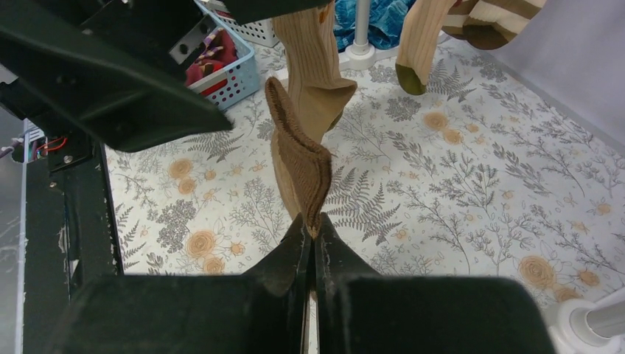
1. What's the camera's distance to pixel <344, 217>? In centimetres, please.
45 centimetres
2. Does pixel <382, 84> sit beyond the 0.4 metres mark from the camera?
yes
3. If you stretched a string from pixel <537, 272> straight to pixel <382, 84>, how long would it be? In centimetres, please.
38 centimetres
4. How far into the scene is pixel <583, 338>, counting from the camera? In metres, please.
0.32 metres
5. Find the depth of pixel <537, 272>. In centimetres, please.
38 centimetres
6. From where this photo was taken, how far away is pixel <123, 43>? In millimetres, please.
164 millimetres
